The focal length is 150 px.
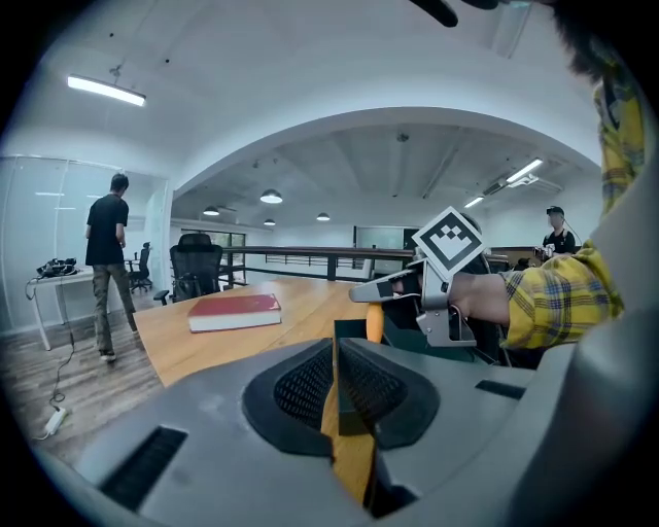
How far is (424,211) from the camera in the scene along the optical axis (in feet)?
17.767

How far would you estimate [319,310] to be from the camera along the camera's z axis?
0.572 meters

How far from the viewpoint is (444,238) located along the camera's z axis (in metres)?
0.156

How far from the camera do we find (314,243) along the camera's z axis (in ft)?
21.675

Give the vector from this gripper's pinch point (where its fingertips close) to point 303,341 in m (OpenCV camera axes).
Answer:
(-0.081, 0.146, 0.259)

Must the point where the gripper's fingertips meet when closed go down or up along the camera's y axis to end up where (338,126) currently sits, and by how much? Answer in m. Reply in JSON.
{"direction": "up", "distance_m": 1.319}

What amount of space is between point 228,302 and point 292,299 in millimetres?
289

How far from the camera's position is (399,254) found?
3.379 ft

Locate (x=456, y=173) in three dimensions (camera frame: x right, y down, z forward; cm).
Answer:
(350.5, -252.9, 331.4)

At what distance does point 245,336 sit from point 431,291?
430 mm

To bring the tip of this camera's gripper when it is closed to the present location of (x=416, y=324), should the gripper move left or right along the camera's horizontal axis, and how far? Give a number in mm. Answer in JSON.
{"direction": "right", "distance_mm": 125}

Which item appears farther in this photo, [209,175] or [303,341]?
[209,175]

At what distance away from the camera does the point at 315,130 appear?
1.216 metres

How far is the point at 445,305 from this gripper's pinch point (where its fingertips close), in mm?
131

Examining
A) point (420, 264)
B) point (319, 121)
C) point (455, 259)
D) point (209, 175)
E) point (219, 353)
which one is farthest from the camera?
point (209, 175)

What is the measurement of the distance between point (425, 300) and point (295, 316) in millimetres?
440

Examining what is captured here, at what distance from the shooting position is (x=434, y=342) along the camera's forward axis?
0.544 ft

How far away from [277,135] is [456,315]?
1.894 metres

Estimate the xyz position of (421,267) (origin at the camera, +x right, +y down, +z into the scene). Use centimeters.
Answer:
(11.2, 0.5, 17.8)

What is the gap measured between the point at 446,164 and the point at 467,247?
472.5 centimetres

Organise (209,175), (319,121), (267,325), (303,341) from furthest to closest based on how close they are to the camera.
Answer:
(209,175), (319,121), (267,325), (303,341)

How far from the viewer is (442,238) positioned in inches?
6.21

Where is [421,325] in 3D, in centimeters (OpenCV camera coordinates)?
(11.7, 8.2, 17.9)

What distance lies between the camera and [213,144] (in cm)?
161.5

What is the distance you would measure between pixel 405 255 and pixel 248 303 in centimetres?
96.4

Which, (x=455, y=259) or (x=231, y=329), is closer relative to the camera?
(x=455, y=259)
